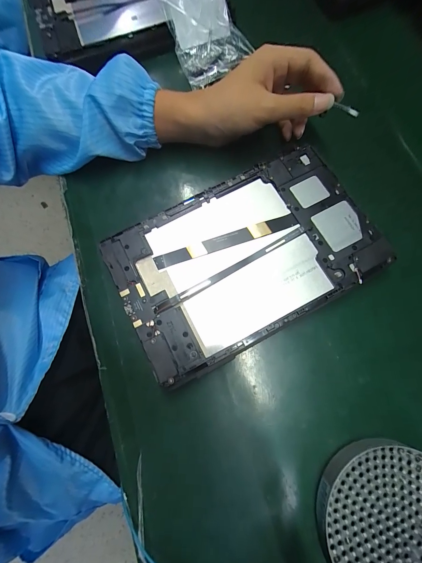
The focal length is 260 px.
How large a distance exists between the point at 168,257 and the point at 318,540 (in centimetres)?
26.3

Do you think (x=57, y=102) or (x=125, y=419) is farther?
(x=57, y=102)

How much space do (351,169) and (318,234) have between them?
116mm

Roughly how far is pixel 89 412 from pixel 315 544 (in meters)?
0.299

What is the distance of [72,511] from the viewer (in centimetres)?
36.0

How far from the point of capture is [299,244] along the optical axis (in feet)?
0.799

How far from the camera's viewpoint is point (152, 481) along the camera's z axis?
0.711ft

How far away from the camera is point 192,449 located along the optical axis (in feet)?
0.735

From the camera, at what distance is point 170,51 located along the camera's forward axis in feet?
1.122

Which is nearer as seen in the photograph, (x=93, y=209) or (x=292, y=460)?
(x=292, y=460)

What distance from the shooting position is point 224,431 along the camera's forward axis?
0.746 ft

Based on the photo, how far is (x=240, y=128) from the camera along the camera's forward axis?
25.7 cm

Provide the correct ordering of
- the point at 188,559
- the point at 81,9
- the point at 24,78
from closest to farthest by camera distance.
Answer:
the point at 188,559, the point at 24,78, the point at 81,9

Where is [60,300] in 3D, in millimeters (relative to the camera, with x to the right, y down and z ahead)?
(-229, 28, 391)

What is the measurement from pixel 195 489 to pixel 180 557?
4.7 cm

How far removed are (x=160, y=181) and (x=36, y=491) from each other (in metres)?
0.398

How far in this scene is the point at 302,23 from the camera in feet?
1.255

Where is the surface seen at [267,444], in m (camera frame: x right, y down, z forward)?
(0.050, 0.143, 0.224)

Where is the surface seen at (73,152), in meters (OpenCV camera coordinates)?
(-0.157, -0.148, 0.293)

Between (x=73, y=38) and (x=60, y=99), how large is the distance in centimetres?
14.2

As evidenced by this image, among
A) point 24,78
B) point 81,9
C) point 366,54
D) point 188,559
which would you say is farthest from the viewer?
point 81,9

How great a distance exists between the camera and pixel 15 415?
0.273 m
